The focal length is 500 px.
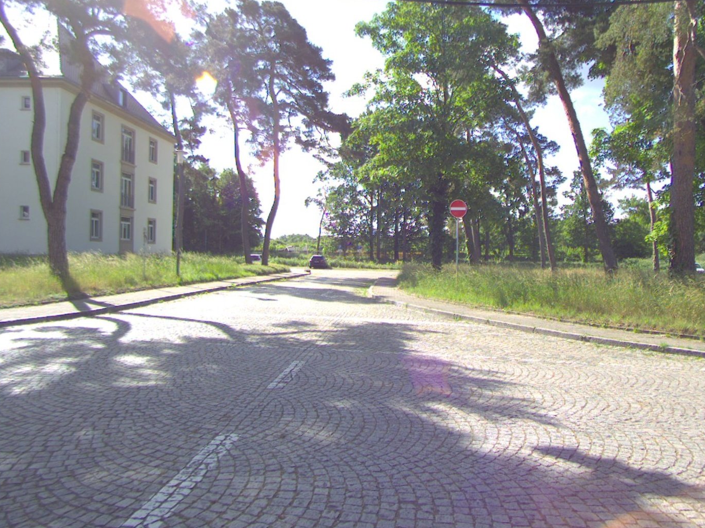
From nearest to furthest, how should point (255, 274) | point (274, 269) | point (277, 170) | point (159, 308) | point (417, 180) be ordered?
point (159, 308) → point (417, 180) → point (255, 274) → point (274, 269) → point (277, 170)

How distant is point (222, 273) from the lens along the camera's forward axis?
26.5 meters

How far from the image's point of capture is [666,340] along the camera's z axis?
30.6 feet

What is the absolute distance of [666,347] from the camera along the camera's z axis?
915 centimetres

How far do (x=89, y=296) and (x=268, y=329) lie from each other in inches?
291

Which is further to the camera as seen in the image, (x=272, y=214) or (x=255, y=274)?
(x=272, y=214)

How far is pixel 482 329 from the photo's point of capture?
1058 centimetres

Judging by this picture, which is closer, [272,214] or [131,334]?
[131,334]

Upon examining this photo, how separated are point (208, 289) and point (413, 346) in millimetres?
12341

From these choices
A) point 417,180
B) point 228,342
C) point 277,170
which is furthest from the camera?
point 277,170

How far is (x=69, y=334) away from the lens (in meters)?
8.27

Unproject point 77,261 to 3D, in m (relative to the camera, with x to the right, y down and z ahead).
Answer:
(-9.90, -0.09, 18.47)

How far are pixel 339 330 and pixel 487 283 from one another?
734cm

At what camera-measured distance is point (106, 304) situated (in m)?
13.3

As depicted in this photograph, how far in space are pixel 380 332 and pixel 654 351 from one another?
16.1 ft

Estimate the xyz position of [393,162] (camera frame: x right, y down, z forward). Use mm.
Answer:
(1816, -4360, 22360)

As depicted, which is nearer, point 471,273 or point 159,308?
point 159,308

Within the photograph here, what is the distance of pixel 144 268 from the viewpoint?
784 inches

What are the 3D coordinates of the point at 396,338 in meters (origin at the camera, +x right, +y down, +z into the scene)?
(0.80, 1.29, 9.09)

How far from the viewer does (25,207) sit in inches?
1326

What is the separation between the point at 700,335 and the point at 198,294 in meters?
13.9

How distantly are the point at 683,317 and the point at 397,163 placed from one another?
39.9 ft

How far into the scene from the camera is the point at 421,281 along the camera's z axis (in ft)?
65.7
